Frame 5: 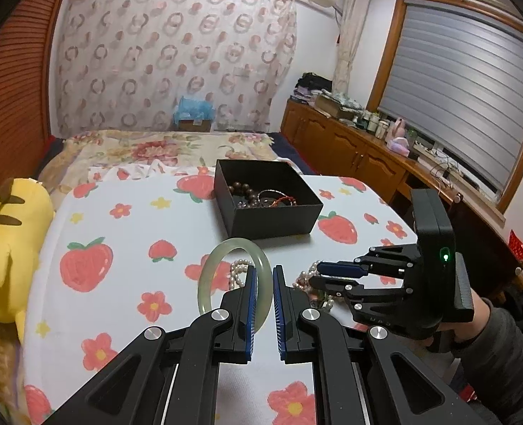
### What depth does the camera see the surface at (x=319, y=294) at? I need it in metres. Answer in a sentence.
The camera sees the surface at (x=319, y=294) at a depth of 0.236 m.

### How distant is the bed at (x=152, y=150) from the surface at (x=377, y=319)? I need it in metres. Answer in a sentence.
The distance separating the surface at (x=377, y=319) and the bed at (x=152, y=150) is roughly 1.208 m.

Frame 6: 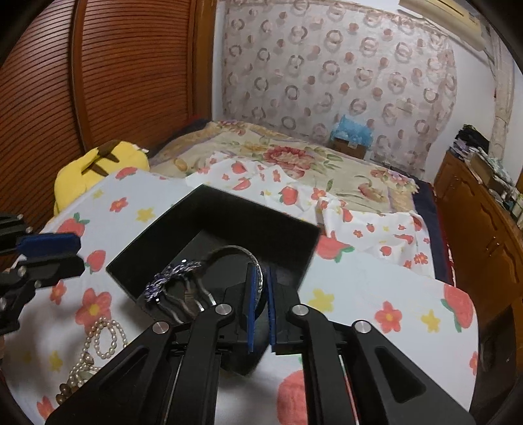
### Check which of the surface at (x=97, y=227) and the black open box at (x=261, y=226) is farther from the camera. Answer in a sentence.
Depth comparison of the surface at (x=97, y=227) and the black open box at (x=261, y=226): the farther is the surface at (x=97, y=227).

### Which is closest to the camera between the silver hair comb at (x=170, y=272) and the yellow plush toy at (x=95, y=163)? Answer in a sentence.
Measured from the camera, the closer of the silver hair comb at (x=170, y=272) and the yellow plush toy at (x=95, y=163) is the silver hair comb.

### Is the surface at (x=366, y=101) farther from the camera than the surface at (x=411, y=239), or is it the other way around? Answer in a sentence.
As for the surface at (x=366, y=101) and the surface at (x=411, y=239), the farther away is the surface at (x=366, y=101).

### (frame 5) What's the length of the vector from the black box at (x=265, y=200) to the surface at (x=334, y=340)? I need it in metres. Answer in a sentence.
The black box at (x=265, y=200) and the surface at (x=334, y=340) are 0.312 m apart.

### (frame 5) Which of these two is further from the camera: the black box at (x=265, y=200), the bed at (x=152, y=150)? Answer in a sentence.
From the camera's viewpoint, the farther of the black box at (x=265, y=200) and the bed at (x=152, y=150) is the bed.

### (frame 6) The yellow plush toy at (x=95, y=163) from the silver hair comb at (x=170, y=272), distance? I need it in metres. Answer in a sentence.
Measured in 3D, the distance from the yellow plush toy at (x=95, y=163) to the silver hair comb at (x=170, y=272) is 0.588 m.

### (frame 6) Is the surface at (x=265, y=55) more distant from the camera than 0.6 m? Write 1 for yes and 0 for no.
1

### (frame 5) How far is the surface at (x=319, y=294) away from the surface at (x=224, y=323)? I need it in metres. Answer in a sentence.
The straight-line distance between the surface at (x=319, y=294) and the surface at (x=224, y=323) is 0.190 m.

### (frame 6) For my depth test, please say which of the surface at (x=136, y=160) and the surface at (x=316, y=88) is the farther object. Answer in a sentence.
Comparing the surface at (x=316, y=88) and the surface at (x=136, y=160), the more distant object is the surface at (x=316, y=88).

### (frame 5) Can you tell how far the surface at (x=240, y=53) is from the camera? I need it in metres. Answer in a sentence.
The range from the camera to the surface at (x=240, y=53) is 1.659 m.

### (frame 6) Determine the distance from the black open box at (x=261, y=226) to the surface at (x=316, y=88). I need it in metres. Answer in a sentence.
The straight-line distance between the black open box at (x=261, y=226) and the surface at (x=316, y=88) is 1.868 m.

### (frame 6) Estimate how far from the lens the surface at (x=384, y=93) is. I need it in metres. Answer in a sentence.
The image puts the surface at (x=384, y=93) at a depth of 1.262 m.

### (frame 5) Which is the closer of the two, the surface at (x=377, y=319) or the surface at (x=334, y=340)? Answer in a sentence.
Looking at the surface at (x=377, y=319) and the surface at (x=334, y=340), what sits nearer the lens is the surface at (x=334, y=340).

